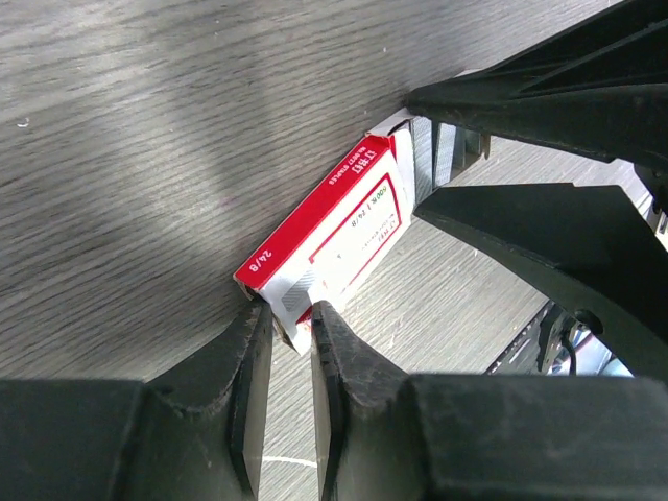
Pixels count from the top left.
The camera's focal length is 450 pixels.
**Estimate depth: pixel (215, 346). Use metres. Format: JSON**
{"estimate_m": 0.097}

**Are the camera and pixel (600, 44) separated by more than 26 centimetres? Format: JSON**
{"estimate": false}

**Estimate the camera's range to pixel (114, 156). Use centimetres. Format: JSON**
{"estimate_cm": 9.8}

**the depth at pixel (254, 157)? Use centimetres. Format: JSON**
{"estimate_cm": 12.7}

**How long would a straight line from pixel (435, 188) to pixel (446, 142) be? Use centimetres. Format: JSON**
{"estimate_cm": 1.9}

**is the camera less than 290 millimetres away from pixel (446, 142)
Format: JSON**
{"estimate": true}

